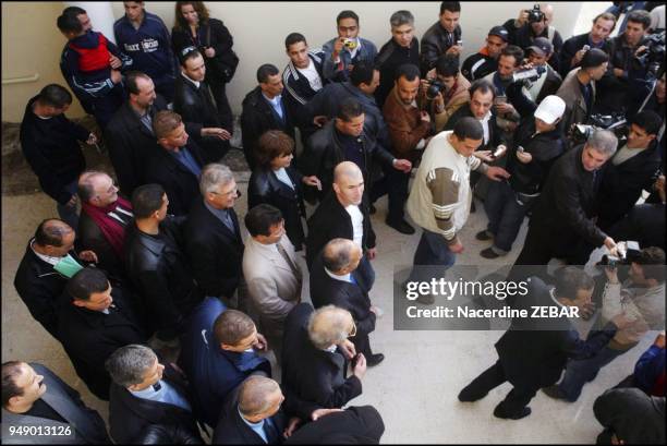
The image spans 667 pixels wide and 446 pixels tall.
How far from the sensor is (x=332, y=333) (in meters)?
2.67

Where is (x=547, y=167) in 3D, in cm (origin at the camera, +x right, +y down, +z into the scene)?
(164, -42, 399)

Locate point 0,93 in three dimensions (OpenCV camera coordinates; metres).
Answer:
(-3.74, -1.46, 5.86)

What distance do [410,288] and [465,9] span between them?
325cm

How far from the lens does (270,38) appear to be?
579 centimetres

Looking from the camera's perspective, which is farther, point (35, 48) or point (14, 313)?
point (35, 48)

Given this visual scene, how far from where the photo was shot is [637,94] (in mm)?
4914

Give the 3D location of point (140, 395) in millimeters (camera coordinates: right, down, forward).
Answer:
(-984, 876, 2656)

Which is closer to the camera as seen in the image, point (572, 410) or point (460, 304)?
point (572, 410)

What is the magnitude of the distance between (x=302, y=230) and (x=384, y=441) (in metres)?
1.72

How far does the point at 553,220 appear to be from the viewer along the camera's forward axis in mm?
3814

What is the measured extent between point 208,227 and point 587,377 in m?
2.80

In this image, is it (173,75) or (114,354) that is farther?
(173,75)

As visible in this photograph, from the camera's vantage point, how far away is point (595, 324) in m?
3.80

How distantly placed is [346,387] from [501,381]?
3.74ft

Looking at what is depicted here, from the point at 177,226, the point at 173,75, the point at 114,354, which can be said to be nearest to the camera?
the point at 114,354

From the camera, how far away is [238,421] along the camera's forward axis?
2.53 metres

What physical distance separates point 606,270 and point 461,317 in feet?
3.90

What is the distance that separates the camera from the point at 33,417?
8.89 ft

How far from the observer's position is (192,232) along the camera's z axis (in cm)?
343

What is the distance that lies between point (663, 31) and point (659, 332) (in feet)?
11.2

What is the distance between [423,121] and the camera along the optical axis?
4.36 m

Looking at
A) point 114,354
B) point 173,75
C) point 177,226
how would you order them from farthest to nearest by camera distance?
point 173,75 → point 177,226 → point 114,354
